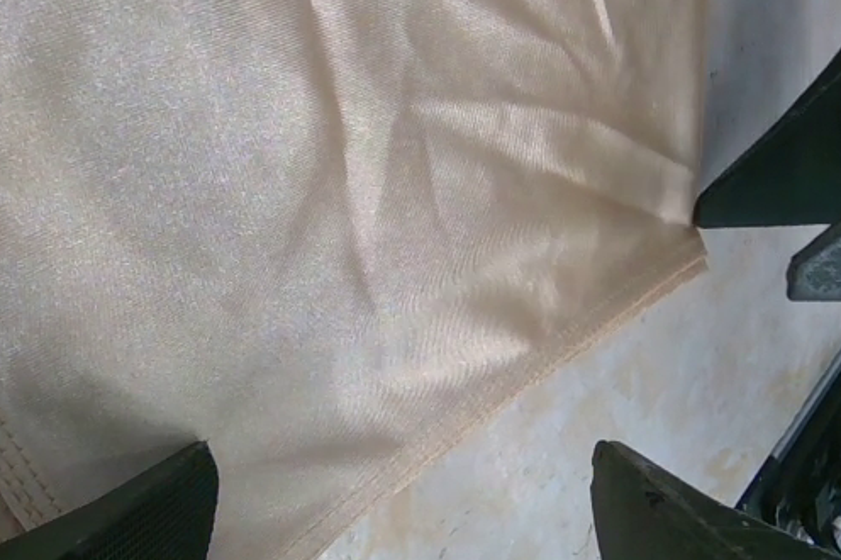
Input: fingertips to the cloth located at [241, 204] under 4.6 centimeters? Reply YES or NO.
Output: NO
